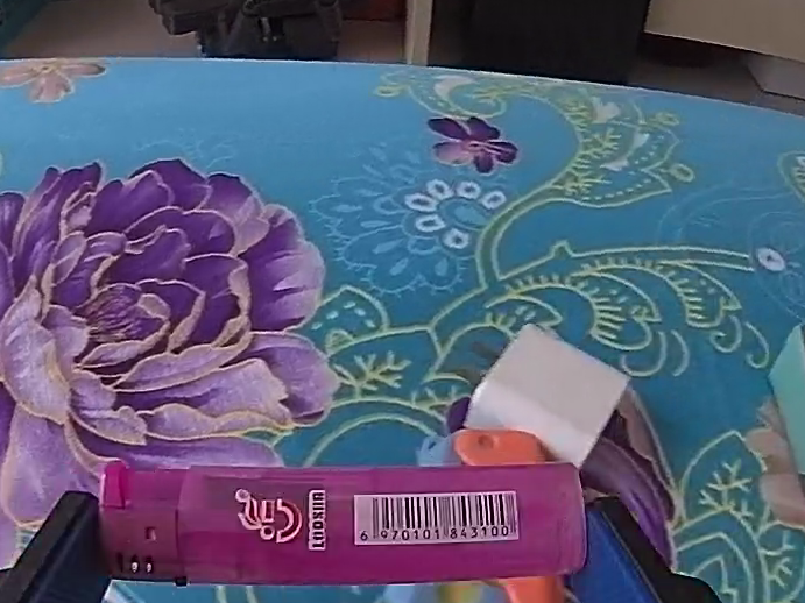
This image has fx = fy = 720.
Does the purple lighter measure less than 4 cm from side to side?

yes

